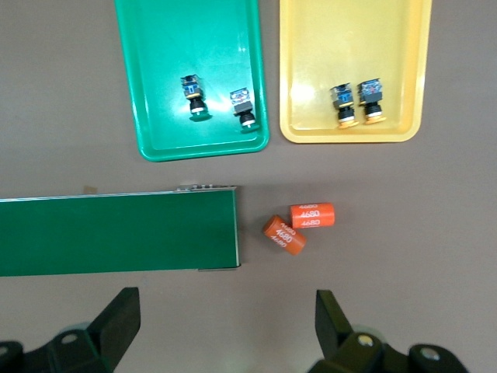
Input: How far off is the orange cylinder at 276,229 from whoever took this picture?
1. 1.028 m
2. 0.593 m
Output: 2
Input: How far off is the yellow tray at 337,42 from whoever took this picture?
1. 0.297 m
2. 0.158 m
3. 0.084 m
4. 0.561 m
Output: 4
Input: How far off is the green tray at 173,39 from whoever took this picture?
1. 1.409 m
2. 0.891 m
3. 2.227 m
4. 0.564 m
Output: 4
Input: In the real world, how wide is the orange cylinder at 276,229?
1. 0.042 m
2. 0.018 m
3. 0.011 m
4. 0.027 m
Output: 1
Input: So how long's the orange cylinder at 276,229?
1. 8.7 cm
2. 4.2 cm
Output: 1
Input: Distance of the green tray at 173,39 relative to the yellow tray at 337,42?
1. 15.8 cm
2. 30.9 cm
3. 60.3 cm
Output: 2
